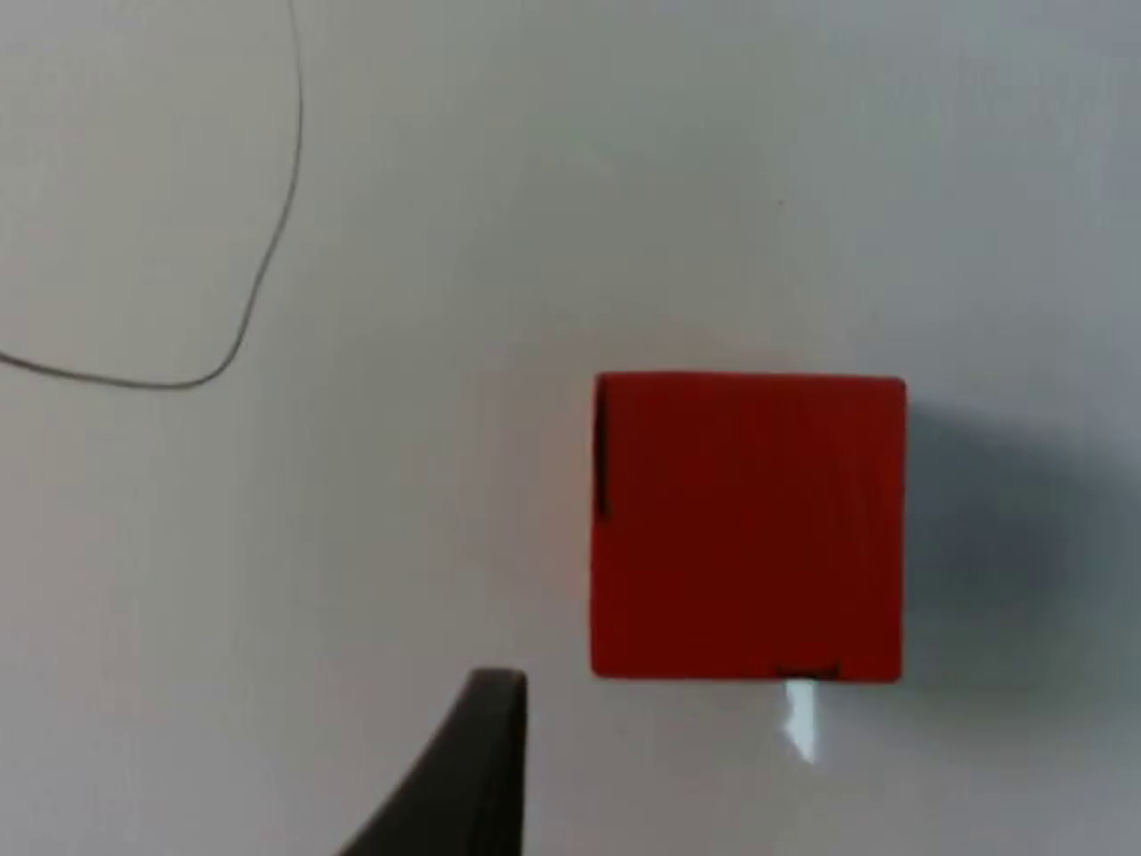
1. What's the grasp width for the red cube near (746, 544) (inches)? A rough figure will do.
approx. 2 in
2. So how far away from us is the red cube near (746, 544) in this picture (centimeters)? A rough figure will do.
approx. 17 cm
